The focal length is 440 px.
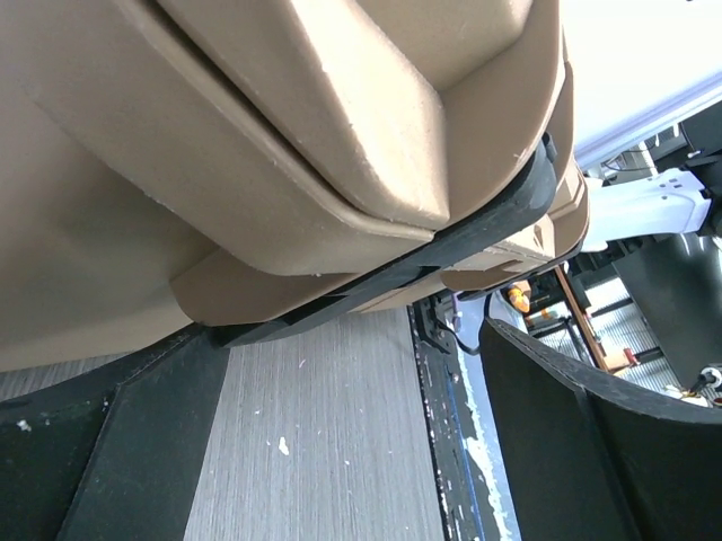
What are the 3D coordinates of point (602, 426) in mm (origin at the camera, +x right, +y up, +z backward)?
(41, -26, -74)

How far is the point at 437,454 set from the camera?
1.391 feet

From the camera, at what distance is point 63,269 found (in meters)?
0.104

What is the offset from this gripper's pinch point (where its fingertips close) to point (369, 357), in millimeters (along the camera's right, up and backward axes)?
(9, -60, -252)

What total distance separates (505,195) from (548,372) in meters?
0.039

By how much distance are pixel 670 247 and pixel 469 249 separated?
4.226 metres

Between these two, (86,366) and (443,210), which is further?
(86,366)

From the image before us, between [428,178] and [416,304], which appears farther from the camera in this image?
[416,304]

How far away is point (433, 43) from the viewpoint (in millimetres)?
77

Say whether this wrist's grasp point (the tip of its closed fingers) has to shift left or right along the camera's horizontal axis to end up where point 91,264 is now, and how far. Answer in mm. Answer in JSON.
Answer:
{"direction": "left", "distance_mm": 63}

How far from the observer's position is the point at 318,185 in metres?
0.061

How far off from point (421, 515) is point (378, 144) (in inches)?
14.47

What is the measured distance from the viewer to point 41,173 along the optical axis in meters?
0.075

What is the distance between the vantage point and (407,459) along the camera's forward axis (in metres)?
0.377

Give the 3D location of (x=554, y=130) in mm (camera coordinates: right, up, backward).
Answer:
(58, 43, -131)

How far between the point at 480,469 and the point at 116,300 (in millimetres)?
452

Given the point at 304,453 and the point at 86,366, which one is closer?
the point at 86,366

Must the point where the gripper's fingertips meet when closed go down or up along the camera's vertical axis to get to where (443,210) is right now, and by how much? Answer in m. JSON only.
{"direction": "up", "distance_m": 0.029}

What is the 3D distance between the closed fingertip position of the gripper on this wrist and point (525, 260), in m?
0.136

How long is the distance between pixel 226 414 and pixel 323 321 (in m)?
0.132

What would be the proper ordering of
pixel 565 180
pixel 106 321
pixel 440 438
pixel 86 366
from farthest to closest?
pixel 440 438 → pixel 565 180 → pixel 86 366 → pixel 106 321

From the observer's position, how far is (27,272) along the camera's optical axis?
0.100 m

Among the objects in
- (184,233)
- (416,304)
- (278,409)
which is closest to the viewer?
(184,233)

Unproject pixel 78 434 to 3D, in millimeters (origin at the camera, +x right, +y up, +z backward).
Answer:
(-43, -25, -67)

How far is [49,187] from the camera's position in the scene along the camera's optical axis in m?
0.078

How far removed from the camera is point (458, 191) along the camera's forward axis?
90 millimetres

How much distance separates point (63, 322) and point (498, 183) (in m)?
0.132
